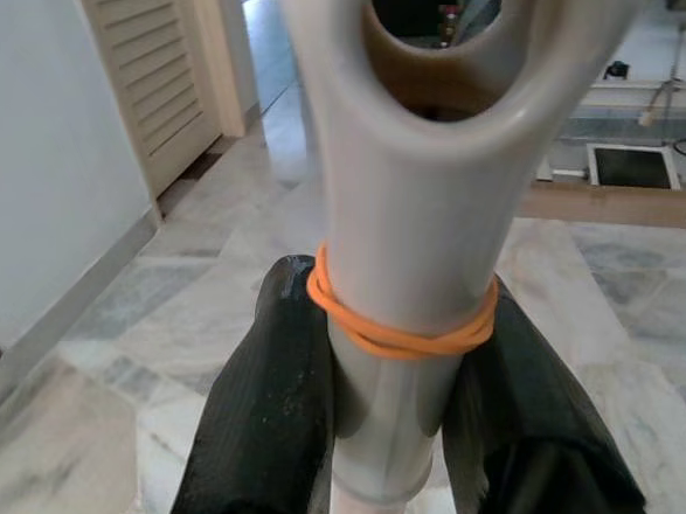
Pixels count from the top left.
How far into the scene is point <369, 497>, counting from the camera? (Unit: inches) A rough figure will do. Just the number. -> 4
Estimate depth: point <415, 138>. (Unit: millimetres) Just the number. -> 65
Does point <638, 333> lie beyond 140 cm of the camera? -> no
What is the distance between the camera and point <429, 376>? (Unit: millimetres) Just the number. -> 69
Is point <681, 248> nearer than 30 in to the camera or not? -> no
